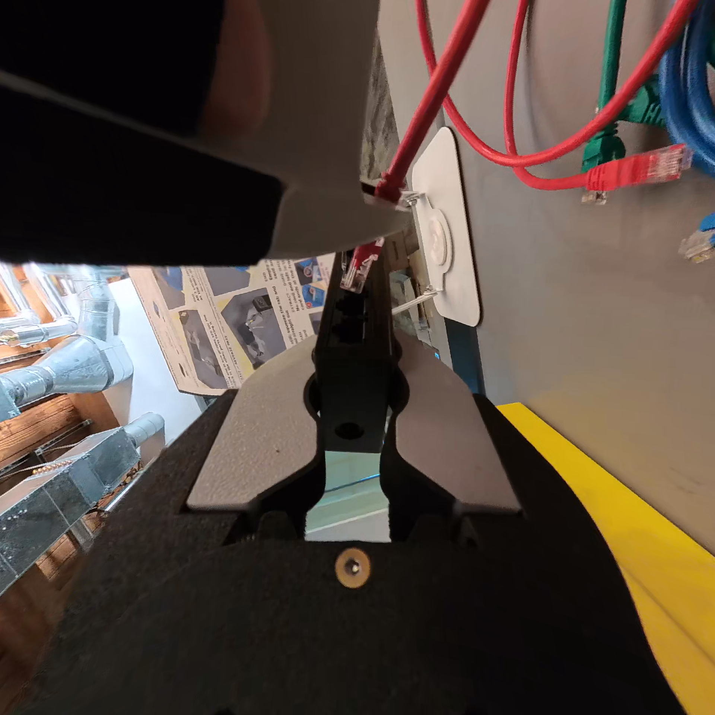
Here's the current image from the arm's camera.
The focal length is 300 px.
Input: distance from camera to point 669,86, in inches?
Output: 4.6 in
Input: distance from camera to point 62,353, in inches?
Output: 83.4 in
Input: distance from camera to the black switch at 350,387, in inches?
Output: 3.7 in
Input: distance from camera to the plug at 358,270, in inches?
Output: 4.2 in
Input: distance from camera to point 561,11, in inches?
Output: 6.6 in
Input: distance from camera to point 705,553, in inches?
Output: 6.5 in
